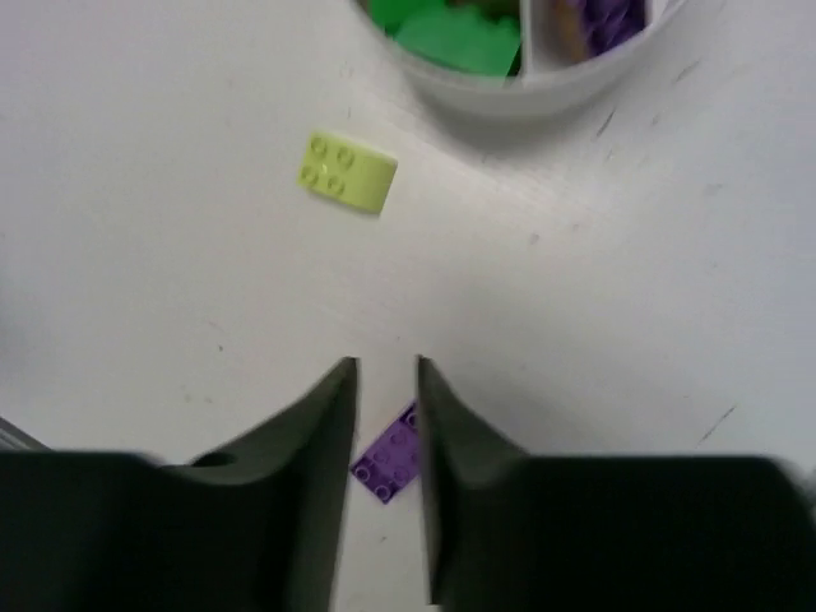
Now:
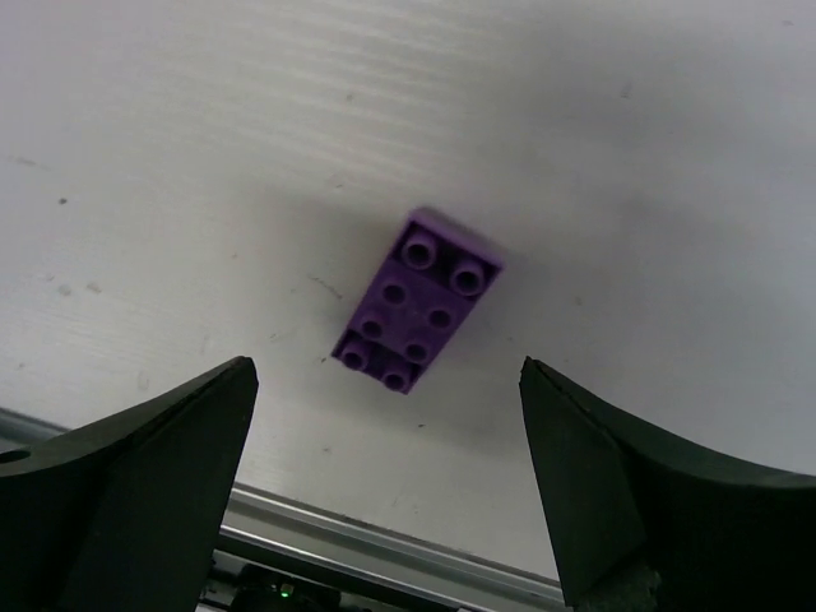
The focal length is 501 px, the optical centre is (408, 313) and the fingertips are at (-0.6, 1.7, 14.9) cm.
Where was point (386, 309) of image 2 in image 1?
[389, 448]
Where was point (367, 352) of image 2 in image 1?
[371, 471]
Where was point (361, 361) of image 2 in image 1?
[366, 476]
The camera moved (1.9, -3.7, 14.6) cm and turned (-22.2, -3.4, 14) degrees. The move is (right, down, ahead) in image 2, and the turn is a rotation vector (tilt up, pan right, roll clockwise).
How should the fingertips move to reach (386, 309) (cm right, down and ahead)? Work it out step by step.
In image 1: (389, 448)
Lens distortion: small
Corrected for the turn = (389, 448) rotated by (22.2, 3.4, -14) degrees = (428, 249)
Disparity in y = 249 - 309 = -60 px
Pixels from centre = 249 - 313 = -64 px
Depth = (focal length · move down - pixels from centre · move ahead) / disparity = (501 · (-3.7) - (-64) · 14.6) / (-60) = (-1853.7 - (-934.4)) / (-60) = -919.3 / (-60) = 15.3 cm
Right of the camera = (x - centre x) · depth / focal length = (386 - 408) · 15.3 / 501 = -0.7 cm
Down from the camera = (y - centre y) · depth / focal length = (309 - 313) · 15.3 / 501 = -0.1 cm
From the fingertips = (right, down, depth) - fingertips = (-0.7, -0.1, 15.3) - (-0.6, 1.7, 14.9) = (-0.1, -1.8, 0.4) cm
Between the fingers? no
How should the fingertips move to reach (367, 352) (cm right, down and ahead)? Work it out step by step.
In image 1: (371, 471)
Lens distortion: small
Corrected for the turn = (371, 471) rotated by (22.2, 3.4, -14) degrees = (416, 274)
Disparity in y = 274 - 352 = -78 px
Pixels from centre = 274 - 313 = -39 px
Depth = (focal length · move down - pixels from centre · move ahead) / disparity = (501 · (-3.7) - (-39) · 14.6) / (-78) = (-1853.7 - (-569.4)) / (-78) = -1284.3 / (-78) = 16.5 cm
Right of the camera = (x - centre x) · depth / focal length = (367 - 408) · 16.5 / 501 = -1.4 cm
Down from the camera = (y - centre y) · depth / focal length = (352 - 313) · 16.5 / 501 = 1.3 cm
From the fingertips = (right, down, depth) - fingertips = (-1.4, 1.3, 16.5) - (-0.6, 1.7, 14.9) = (-0.8, -0.4, 1.6) cm
Between the fingers? maybe
